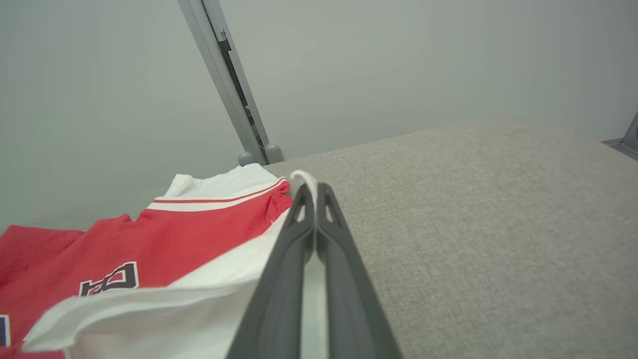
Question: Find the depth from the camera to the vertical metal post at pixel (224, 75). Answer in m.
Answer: ~0.511 meters

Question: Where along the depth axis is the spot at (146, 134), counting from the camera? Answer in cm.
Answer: ~56.4 centimeters

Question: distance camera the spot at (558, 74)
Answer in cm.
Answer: ~52.9 centimeters

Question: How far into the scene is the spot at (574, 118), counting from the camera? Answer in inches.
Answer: ~23.2 inches

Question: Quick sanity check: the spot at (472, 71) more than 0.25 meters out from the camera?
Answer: yes

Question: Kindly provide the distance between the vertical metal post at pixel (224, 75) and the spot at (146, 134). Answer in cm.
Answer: ~23.9 centimeters

